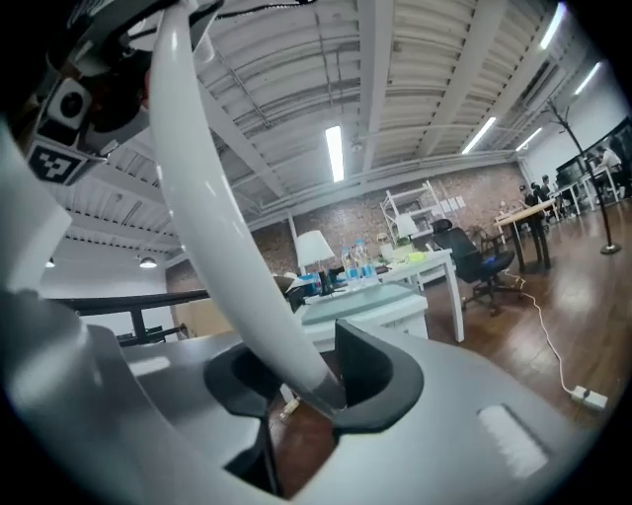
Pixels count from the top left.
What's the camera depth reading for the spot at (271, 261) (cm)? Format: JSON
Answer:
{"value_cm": 348}
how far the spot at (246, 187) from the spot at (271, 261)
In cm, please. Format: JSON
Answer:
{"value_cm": 175}
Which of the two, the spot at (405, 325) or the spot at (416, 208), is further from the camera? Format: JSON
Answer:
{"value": "spot at (416, 208)"}
